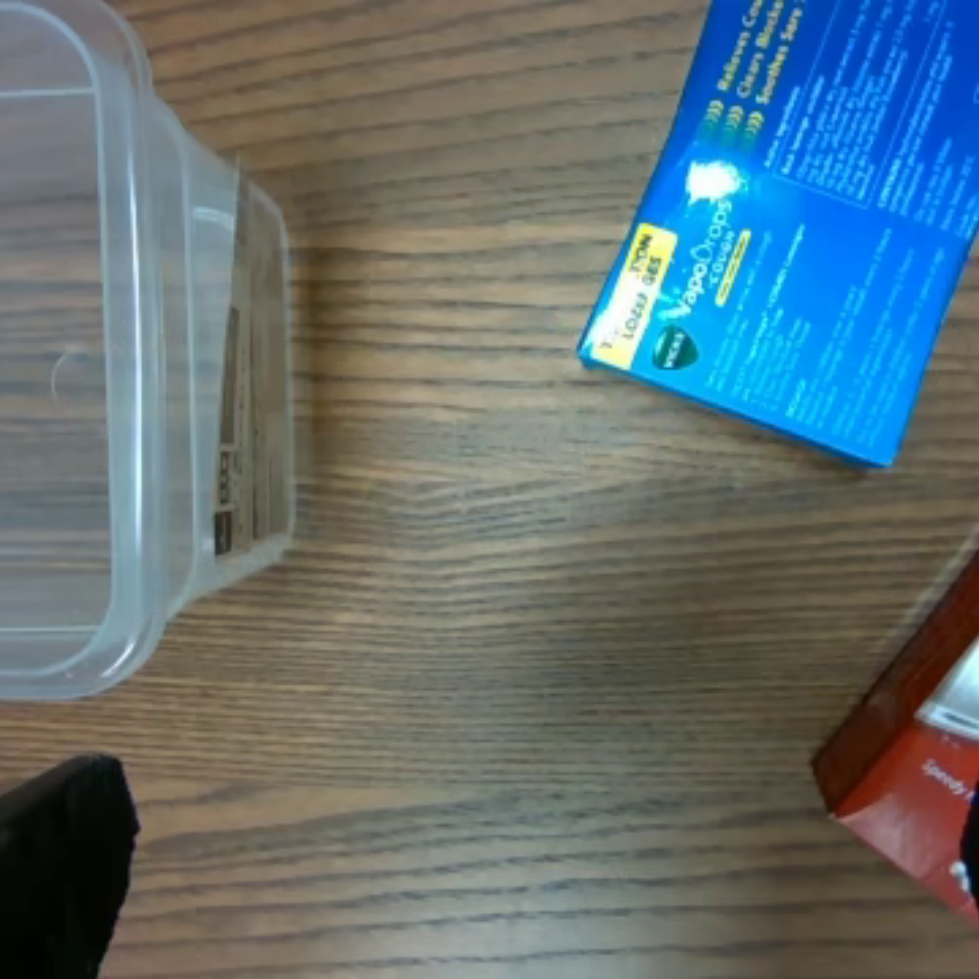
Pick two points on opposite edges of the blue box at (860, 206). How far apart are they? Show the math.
Real span ≈ 7.6 cm
Endpoints: (673, 133), (970, 249)
Apparent span = √((970 − 673)² + (249 − 133)²) = 319 px
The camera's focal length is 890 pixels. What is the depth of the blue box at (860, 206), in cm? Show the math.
Distance = focal length × real span ÷ apparent span = 890 × 7.6 ÷ 319 = 21.2 cm
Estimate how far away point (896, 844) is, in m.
0.213
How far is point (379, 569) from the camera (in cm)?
26.0
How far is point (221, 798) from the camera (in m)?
0.270
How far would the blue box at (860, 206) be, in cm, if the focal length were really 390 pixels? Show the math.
Distance = focal length × real span ÷ apparent span = 390 × 7.6 ÷ 319 = 9.3 cm
